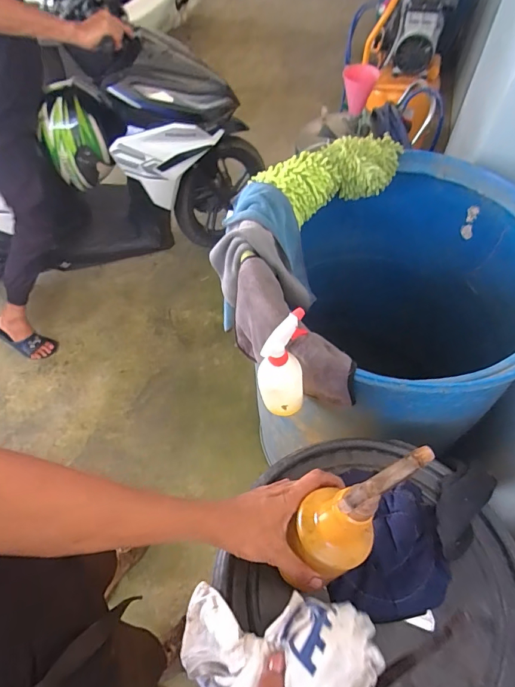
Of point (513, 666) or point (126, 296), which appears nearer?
point (513, 666)

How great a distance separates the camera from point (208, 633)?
19.38 inches

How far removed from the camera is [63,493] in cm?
35.3

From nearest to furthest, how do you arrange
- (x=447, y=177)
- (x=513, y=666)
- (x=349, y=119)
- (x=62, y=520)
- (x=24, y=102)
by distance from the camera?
(x=62, y=520)
(x=513, y=666)
(x=447, y=177)
(x=24, y=102)
(x=349, y=119)

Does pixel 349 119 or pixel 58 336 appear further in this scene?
pixel 58 336

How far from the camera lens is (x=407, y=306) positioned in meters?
1.19

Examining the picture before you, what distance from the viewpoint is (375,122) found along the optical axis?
1.50 metres

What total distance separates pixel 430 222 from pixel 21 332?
1.49 meters

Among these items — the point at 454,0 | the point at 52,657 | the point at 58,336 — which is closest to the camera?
the point at 52,657

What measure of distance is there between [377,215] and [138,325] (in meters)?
1.12

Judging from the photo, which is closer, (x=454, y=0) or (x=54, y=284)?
(x=54, y=284)

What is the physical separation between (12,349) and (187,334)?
2.346ft

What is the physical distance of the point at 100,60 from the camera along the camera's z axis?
125.9cm

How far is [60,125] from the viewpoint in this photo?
4.392 feet

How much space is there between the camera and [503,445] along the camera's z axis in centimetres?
83.7

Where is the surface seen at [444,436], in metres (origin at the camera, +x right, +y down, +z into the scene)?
(0.333, 0.166, 0.732)

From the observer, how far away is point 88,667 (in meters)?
0.44

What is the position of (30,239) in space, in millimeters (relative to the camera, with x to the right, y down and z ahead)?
(-815, -372, 1478)

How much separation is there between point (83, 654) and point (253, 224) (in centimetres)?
65.8

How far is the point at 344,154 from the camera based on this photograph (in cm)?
89.3

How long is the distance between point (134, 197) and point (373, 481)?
164.7 cm

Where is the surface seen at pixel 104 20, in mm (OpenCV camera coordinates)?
(-369, -780, 995)

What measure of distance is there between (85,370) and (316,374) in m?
1.27
